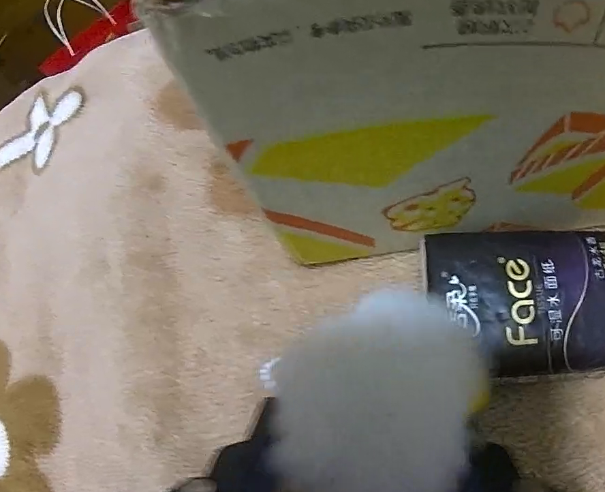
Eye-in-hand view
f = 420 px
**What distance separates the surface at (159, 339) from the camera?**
Maybe 15.3 cm.

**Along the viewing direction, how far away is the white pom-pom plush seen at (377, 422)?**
Maybe 9.1 cm.

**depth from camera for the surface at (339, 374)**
10.0 cm, roughly.

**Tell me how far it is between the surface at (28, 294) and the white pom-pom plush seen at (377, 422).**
They're about 19.1 cm apart.

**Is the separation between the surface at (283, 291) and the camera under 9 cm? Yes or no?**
No

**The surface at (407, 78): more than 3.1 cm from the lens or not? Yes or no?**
Yes

